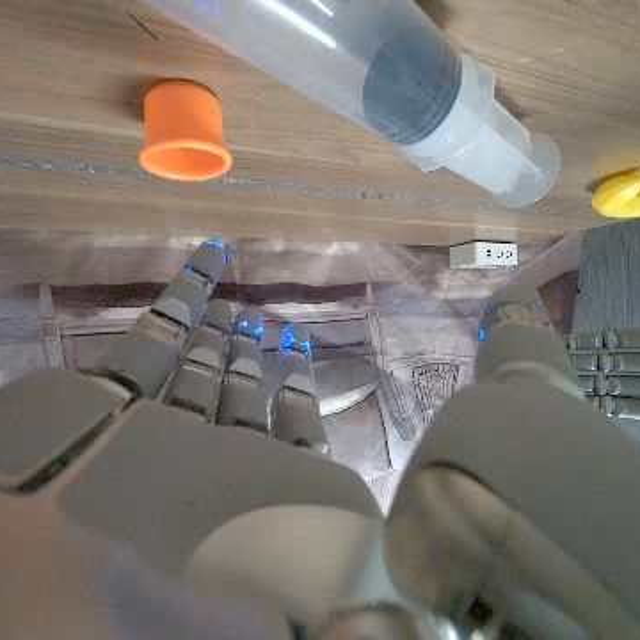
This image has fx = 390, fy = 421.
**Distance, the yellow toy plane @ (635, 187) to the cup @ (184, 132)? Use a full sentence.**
In the real scene, the yellow toy plane @ (635, 187) and the cup @ (184, 132) are separated by 20.5 inches, point to point.

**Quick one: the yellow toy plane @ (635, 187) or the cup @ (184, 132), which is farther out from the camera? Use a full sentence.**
Of the cup @ (184, 132) and the yellow toy plane @ (635, 187), the more distant from the viewpoint is the yellow toy plane.

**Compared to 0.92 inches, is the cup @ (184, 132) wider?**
Yes.

